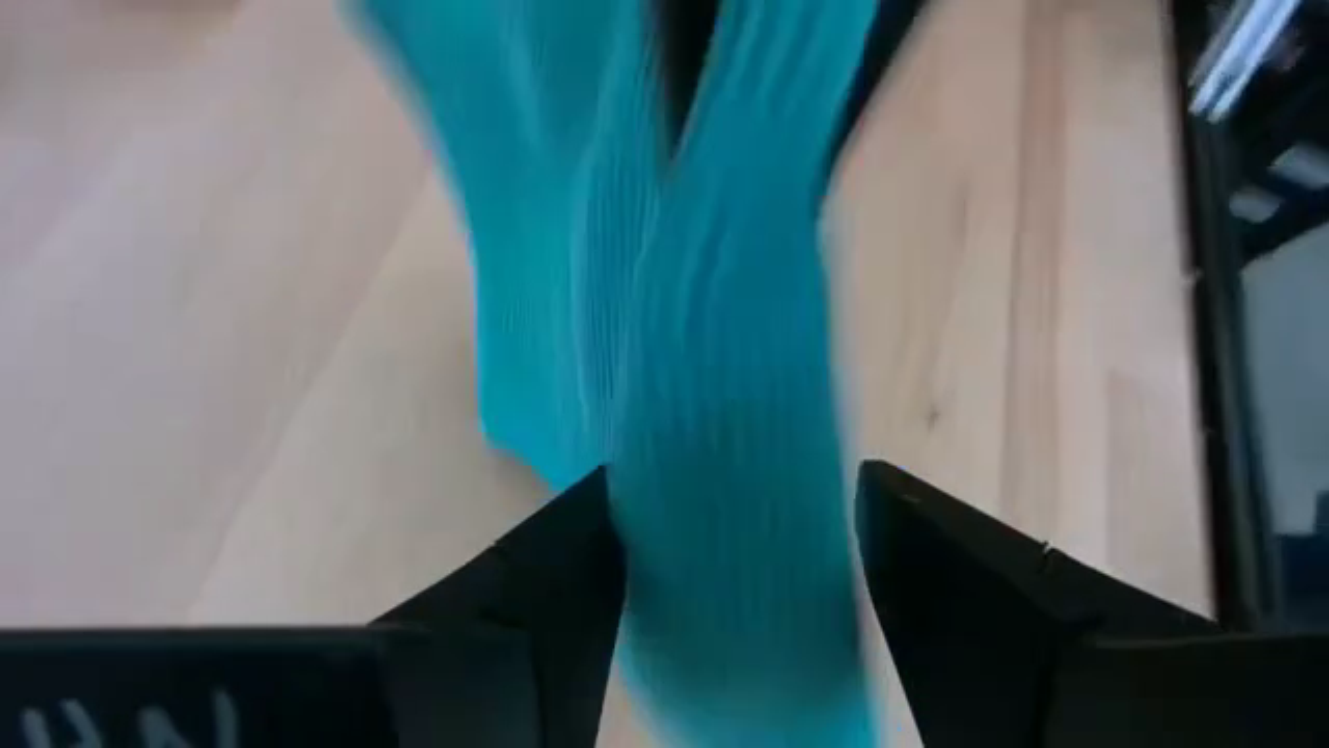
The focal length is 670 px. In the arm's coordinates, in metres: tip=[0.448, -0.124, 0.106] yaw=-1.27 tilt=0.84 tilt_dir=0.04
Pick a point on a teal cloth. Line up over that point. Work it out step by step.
Teal cloth: pixel (653, 314)
Going straight down, the gripper lands at: (732, 498)
Error right in the image: about -0.022 m
Error up in the image: about 0.010 m
Image right, in the arm's axes = (cos(yaw), sin(yaw)) = (cos(-1.27), sin(-1.27)) = (0.296, -0.955)
Image up, in the arm's axes = (-sin(yaw), cos(yaw)) = (0.955, 0.296)
Move = error right * image right + error up * image up = -0.022 * (0.296, -0.955) + 0.010 * (0.955, 0.296) = (0.003, 0.024) m
Goal = tip + move = (0.448, -0.124) + (0.003, 0.024) = (0.451, -0.100) m
Length of the move = sqrt(0.003^2 + 0.024^2) = 0.024 m
Already lined up (within 0.02 m)? 0.024 >= 0.02, so no
